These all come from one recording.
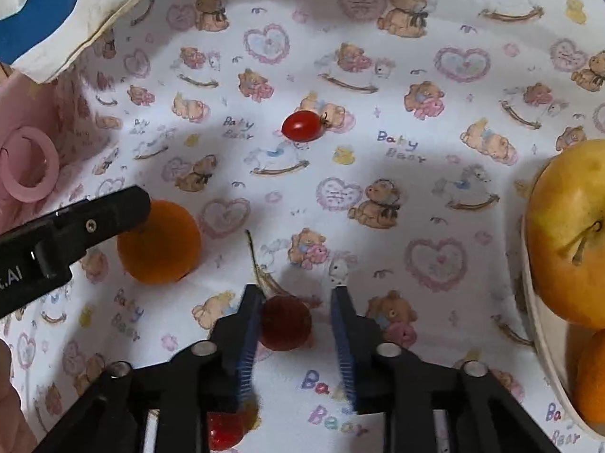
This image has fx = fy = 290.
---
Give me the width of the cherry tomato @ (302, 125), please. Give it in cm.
2.7
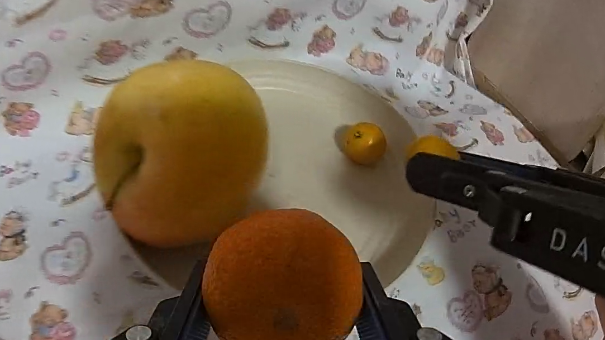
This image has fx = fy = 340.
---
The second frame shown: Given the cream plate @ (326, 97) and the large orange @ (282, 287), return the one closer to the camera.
large orange
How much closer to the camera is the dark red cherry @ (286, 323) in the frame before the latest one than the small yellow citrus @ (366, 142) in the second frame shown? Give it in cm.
10.1
